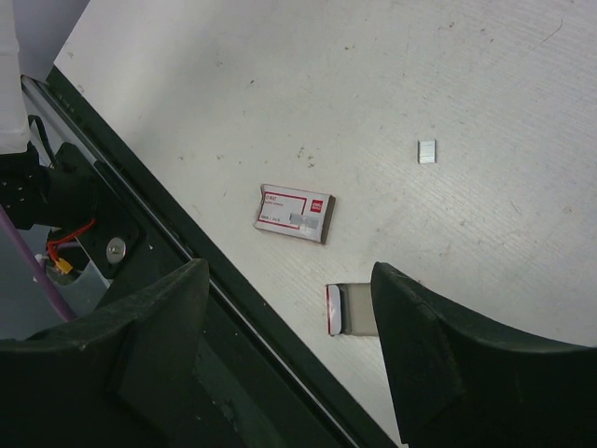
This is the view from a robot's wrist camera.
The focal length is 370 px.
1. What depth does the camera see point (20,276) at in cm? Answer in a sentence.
The range from the camera to point (20,276) is 48.2 cm.
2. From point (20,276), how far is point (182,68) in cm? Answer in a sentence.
As the crow flies, point (20,276) to point (182,68) is 34.9 cm.
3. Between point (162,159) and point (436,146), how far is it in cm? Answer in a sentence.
The distance separating point (436,146) and point (162,159) is roughly 28.1 cm.
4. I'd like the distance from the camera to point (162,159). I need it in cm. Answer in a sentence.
Point (162,159) is at a depth of 40.1 cm.
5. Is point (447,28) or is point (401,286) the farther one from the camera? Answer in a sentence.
Between point (447,28) and point (401,286), the object deeper in the scene is point (447,28).
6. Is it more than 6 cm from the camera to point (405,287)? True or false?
true
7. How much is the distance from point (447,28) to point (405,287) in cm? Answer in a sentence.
The segment joining point (447,28) and point (405,287) has a length of 25.8 cm.
